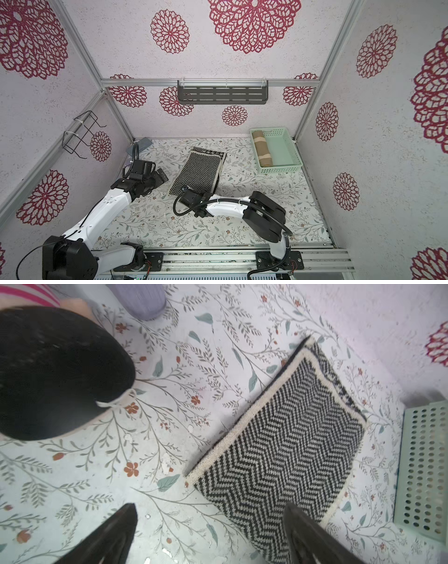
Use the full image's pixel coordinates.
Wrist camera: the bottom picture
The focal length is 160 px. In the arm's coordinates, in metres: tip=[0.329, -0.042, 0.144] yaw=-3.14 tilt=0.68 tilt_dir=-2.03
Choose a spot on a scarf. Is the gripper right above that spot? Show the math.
Scarf: at (279, 439)
Spot straight below the gripper: (180, 473)
Error right in the picture ≈ 0.171 m
Error up in the picture ≈ 0.047 m
Picture right, in the arm's axes = (cos(yaw), sin(yaw)) = (cos(-3.14), sin(-3.14)) = (-1.000, -0.002)
Picture up, in the arm's axes = (-sin(yaw), cos(yaw)) = (0.002, -1.000)
Move = error right · picture right + error up · picture up = 0.171 · (-1.000, -0.002) + 0.047 · (0.002, -1.000) = (-0.171, -0.047) m
Goal = tip + move = (0.329, -0.042) + (-0.171, -0.047) = (0.158, -0.089) m
Length of the move = √((-0.171)² + (-0.047)²) = 0.177 m
Lined up (within 0.02 m)? 0.177 ≥ 0.02, so no
